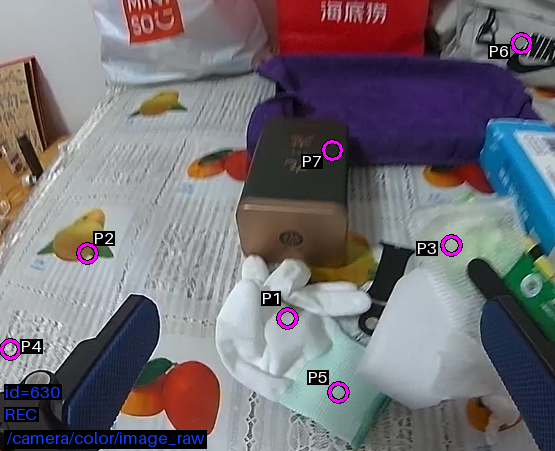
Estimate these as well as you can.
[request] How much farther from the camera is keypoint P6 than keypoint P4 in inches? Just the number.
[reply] 7.8
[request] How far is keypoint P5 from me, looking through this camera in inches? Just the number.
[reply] 8.9
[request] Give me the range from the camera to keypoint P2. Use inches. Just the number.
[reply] 12.6
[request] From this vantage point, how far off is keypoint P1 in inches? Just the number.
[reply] 9.3
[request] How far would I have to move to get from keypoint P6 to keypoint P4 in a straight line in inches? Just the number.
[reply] 29.0
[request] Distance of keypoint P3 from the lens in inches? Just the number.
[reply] 9.6
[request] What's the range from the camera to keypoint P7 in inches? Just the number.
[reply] 12.1
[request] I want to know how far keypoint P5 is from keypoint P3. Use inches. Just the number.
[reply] 4.9
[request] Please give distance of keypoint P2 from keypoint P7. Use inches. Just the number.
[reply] 9.3
